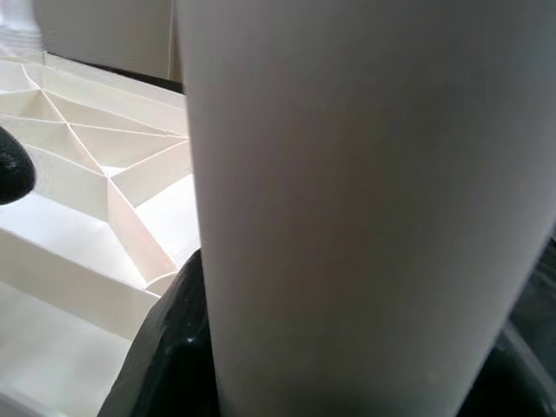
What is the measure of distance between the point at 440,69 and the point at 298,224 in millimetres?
25

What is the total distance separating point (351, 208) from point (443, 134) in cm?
1.4

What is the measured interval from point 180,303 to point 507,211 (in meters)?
0.06

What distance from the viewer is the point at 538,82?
4.0cm

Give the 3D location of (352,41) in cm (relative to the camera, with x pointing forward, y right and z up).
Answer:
(3.8, 0.8, 1.8)

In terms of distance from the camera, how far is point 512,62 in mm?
39

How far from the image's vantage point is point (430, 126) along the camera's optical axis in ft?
0.14

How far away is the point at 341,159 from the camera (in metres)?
0.04

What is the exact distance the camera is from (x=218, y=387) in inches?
2.42

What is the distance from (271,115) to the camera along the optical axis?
44 millimetres

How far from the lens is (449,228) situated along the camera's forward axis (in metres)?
0.05

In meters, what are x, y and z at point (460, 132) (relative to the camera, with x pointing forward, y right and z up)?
(0.042, 0.022, 0.009)

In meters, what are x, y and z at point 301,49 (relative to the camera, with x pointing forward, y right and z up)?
(0.040, 0.003, 0.018)

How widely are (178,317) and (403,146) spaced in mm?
46

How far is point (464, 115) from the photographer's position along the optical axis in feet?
0.14

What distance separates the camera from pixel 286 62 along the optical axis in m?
0.04
